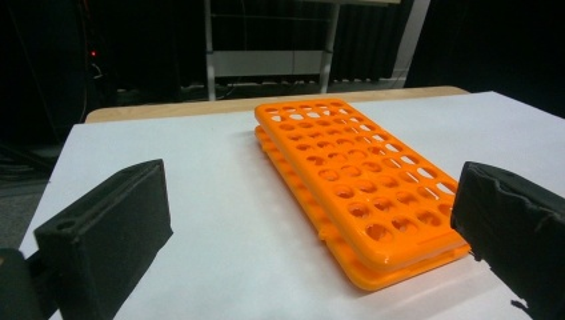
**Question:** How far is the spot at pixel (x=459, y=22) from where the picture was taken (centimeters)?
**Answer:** 125.0 cm

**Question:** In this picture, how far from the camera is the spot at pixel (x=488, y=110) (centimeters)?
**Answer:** 54.9 cm

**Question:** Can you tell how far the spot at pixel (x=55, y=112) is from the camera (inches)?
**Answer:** 47.2 in

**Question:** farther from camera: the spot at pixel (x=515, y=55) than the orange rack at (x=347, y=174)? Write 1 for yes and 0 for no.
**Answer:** 1

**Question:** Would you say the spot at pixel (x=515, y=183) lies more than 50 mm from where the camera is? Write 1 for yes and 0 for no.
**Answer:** 1

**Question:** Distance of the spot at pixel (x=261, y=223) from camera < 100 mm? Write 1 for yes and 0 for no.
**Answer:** 0

